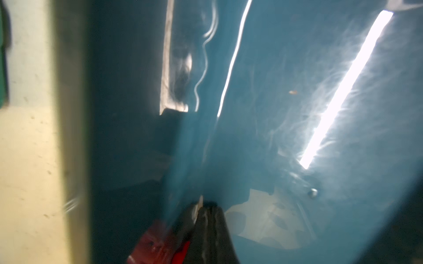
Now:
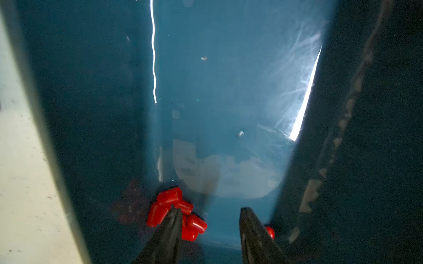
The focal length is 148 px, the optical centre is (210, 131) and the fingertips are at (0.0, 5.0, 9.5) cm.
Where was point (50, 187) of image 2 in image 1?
[51, 205]
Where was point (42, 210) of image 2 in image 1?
[34, 227]
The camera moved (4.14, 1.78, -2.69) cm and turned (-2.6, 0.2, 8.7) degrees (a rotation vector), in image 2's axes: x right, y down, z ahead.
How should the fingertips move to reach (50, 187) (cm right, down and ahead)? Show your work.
In image 1: (51, 205)
Lens distortion: small
Without the rotation = (51, 205) rotated by (2.6, -0.2, -8.7) degrees = (66, 220)
Parallax in y = 220 − 187 = 33 px
Pixels from centre = 220 − 131 = 89 px
Depth = (focal length × move down − pixels from centre × move ahead) / parallax = (148 × 1.78 − 89 × (-2.69)) / 33 = (263.44 − (-239.41)) / 33 = 502.85 / 33 = 15.2 cm
Right of the camera ≈ -16.5 cm
Down from the camera ≈ 5.5 cm
From the fingertips = (right, down, depth) − fingertips = (-16.5, 5.5, 15.2) − (0.0, 5.0, 9.5) = (-16.5, 0.5, 5.7) cm
If I closed now, would that point be between the fingertips? no
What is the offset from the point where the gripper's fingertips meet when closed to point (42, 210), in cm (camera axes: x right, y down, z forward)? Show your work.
In image 1: (34, 227)
Lens distortion: small
Without the rotation = (34, 227) rotated by (2.6, -0.2, -8.7) degrees = (54, 243)
Parallax in y = 243 − 210 = 33 px
Pixels from centre = 243 − 131 = 112 px
Depth = (focal length × move down − pixels from centre × move ahead) / parallax = (148 × 1.78 − 112 × (-2.69)) / 33 = (263.44 − (-301.28)) / 33 = 564.72 / 33 = 17.1 cm
Right of the camera ≈ -19.6 cm
Down from the camera ≈ 8.7 cm
From the fingertips = (right, down, depth) − fingertips = (-19.6, 8.7, 17.1) − (0.0, 5.0, 9.5) = (-19.6, 3.7, 7.6) cm
If I closed now, would that point be between the fingertips? no
